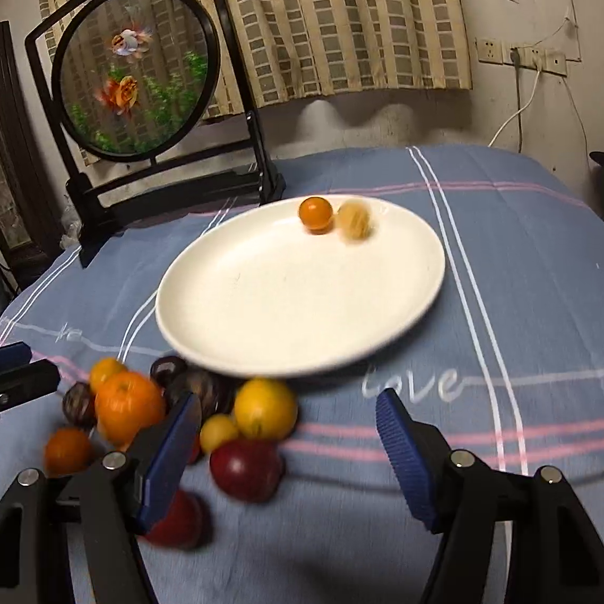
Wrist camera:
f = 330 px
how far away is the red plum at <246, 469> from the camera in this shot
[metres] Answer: Estimated at 0.148 metres.
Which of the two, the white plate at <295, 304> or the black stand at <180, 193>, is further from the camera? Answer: The black stand is more distant.
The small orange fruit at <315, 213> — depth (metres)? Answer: That's 0.332 metres.
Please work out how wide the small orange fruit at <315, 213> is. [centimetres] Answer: Roughly 3.7 centimetres.
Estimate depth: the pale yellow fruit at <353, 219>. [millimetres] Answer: The depth is 314 millimetres.
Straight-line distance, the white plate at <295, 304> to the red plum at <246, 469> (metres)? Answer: About 0.155 metres apart.
